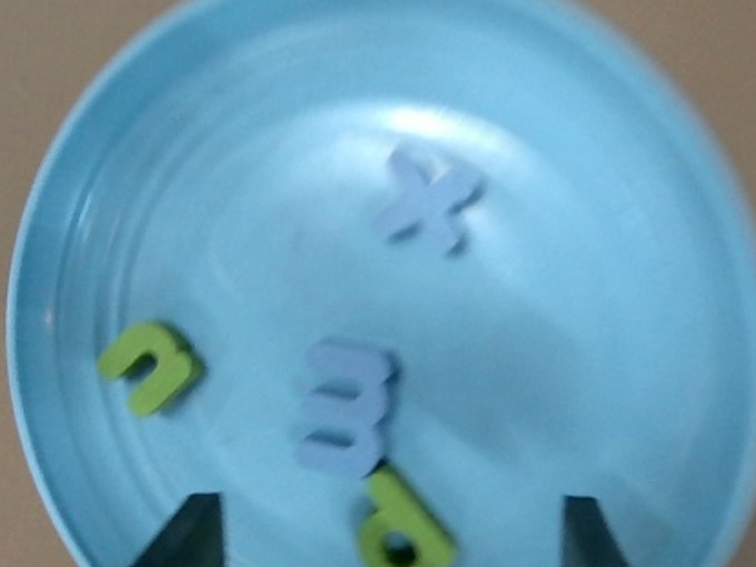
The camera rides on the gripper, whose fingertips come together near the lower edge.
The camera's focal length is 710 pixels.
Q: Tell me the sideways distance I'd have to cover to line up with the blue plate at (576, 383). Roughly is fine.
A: Should be 5 centimeters to the right.
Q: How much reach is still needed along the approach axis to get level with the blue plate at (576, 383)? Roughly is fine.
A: The blue plate at (576, 383): 2 centimeters.
